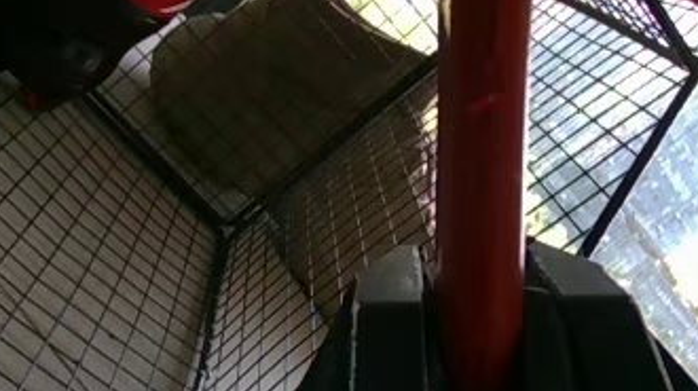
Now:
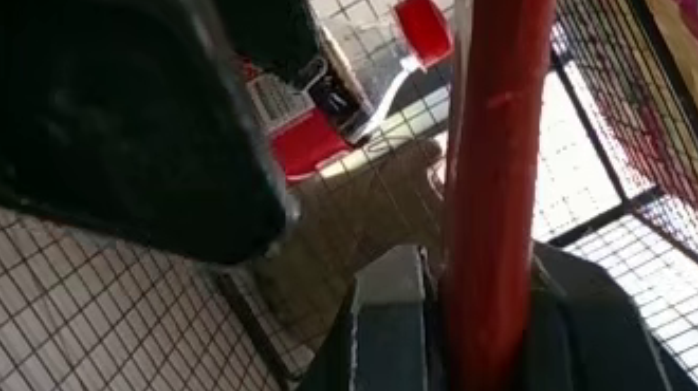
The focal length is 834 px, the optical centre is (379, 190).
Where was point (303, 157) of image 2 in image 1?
out of view
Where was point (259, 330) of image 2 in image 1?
[179, 181]
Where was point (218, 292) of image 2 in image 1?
[127, 149]
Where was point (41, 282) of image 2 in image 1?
out of view
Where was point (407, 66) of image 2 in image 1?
out of view
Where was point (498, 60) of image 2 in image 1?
on the gripper
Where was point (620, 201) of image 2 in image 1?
out of view
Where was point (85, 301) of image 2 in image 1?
out of view
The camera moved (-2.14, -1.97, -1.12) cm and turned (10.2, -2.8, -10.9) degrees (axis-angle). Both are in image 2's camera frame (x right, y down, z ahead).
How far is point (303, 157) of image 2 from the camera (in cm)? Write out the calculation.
In image 1: out of view, so can't triangulate
Estimated depth ≈ 32.8 cm
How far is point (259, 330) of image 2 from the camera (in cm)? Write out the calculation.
In image 1: (179, 181)
Lens distortion: small
Corrected for the turn = (179, 181) rotated by (-10.2, 2.8, 10.9) degrees = (211, 295)
Parallax in x = 211 - 259 = -48 px
Pixels from centre = 211 - 379 = -168 px
Depth = (focal length * move right - pixels from centre * move ahead) / parallax = (834 * (-2.14) - (-168) * (-1.12)) / (-48) = (-1784.76 - 188.16) / (-48) = -1972.92 / (-48) = 41.1 cm
